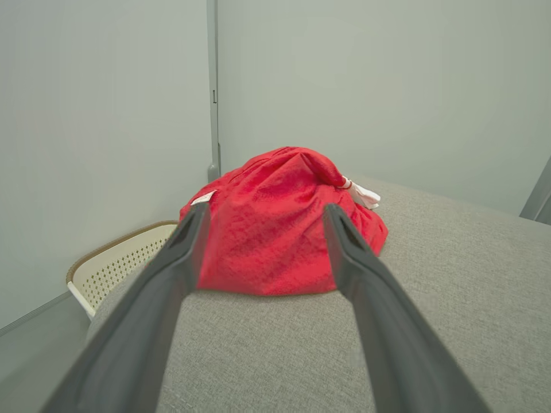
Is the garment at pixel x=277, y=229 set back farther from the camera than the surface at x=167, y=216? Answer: No.
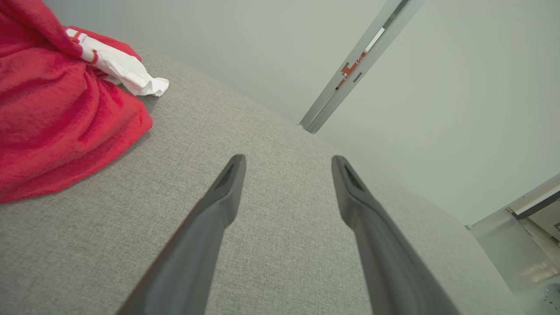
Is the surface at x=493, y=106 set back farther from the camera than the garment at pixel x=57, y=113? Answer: Yes.
